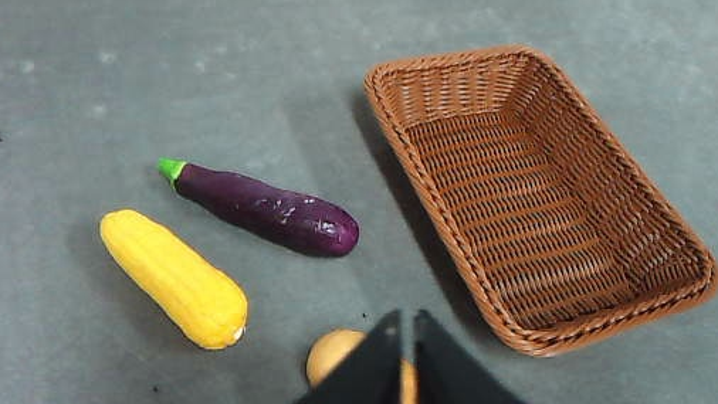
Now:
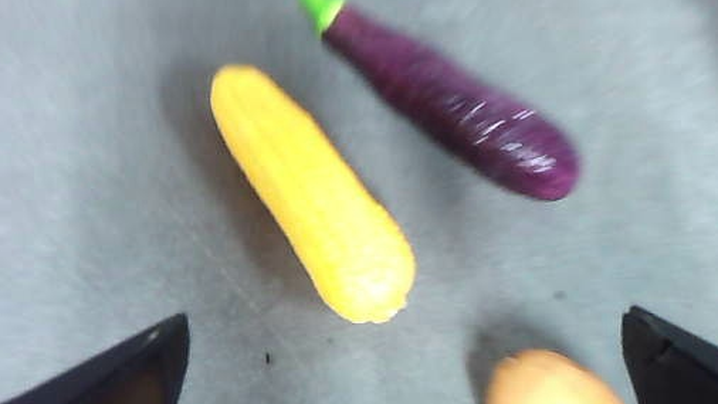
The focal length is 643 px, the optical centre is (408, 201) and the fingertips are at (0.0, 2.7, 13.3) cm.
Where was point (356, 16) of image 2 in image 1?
[195, 168]
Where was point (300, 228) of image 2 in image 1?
[164, 291]
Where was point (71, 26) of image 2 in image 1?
[4, 211]
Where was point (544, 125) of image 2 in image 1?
[325, 204]
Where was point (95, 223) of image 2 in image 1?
[26, 325]
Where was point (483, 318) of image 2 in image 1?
[308, 338]
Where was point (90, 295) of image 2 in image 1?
[25, 369]
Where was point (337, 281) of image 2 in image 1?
[192, 315]
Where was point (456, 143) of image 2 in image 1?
[271, 229]
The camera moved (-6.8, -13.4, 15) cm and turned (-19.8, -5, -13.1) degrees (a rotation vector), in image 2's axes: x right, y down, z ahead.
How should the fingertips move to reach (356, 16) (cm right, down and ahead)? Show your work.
In image 1: (195, 168)
Lens distortion: small
Corrected for the turn = (195, 168) rotated by (19.8, 5, 13.1) degrees = (279, -109)
Disparity in y = -109 - 16 = -125 px
Pixels from centre = -109 - 201 = -310 px
Depth = (focal length · move down - pixels from centre · move ahead) / disparity = (643 · (-13.4) - (-310) · 15) / (-125) = (-8616.2 - (-4650)) / (-125) = -3966.2 / (-125) = 31.7 cm
Right of the camera = (x - centre x) · depth / focal length = (356 - 408) · 31.7 / 643 = -2.6 cm
Down from the camera = (y - centre y) · depth / focal length = (16 - 201) · 31.7 / 643 = -9.1 cm
From the fingertips = (right, down, depth) - fingertips = (-2.6, -9.1, 31.7) - (0.0, 2.7, 13.3) = (-2.6, -11.8, 18.4) cm
Between the fingers? no
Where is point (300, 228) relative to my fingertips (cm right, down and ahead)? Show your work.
In image 1: (164, 291)
Lens distortion: small
Corrected for the turn = (164, 291) rotated by (19.8, 5, 13.1) degrees = (233, 17)
Disparity in y = 17 - 228 = -211 px
Pixels from centre = 17 - 201 = -184 px
Depth = (focal length · move down - pixels from centre · move ahead) / disparity = (643 · (-13.4) - (-184) · 15) / (-211) = (-8616.2 - (-2760)) / (-211) = -5856.2 / (-211) = 27.8 cm
Right of the camera = (x - centre x) · depth / focal length = (300 - 408) · 27.8 / 643 = -4.7 cm
Down from the camera = (y - centre y) · depth / focal length = (228 - 201) · 27.8 / 643 = 1.2 cm
From the fingertips = (right, down, depth) - fingertips = (-4.7, 1.2, 27.8) - (0.0, 2.7, 13.3) = (-4.7, -1.5, 14.5) cm
Between the fingers? no
